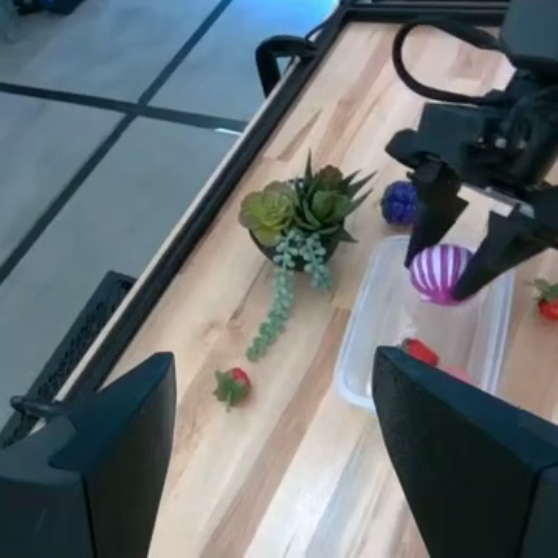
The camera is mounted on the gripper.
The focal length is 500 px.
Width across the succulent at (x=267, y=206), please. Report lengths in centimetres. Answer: 6.0 cm.
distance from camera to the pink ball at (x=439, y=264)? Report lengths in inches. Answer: 15.4 in.
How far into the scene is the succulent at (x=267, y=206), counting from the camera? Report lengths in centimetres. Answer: 51.5 cm.
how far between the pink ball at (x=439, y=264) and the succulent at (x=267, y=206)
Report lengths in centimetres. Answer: 18.6 cm.
